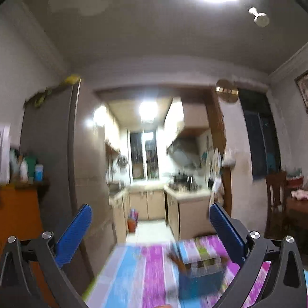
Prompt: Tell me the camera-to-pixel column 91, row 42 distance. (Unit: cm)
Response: 116.3 cm

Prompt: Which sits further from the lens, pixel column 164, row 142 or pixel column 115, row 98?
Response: pixel column 164, row 142

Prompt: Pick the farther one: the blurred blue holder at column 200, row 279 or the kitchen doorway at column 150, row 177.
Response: the kitchen doorway

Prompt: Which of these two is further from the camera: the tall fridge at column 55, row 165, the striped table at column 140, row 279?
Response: the tall fridge

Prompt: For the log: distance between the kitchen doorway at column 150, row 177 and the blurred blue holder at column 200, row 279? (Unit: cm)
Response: 344.4 cm

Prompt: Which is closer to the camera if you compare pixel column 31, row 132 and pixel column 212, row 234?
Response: pixel column 31, row 132

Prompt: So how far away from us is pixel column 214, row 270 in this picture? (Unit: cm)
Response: 26.9 cm

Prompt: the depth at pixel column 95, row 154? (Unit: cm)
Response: 108.6 cm

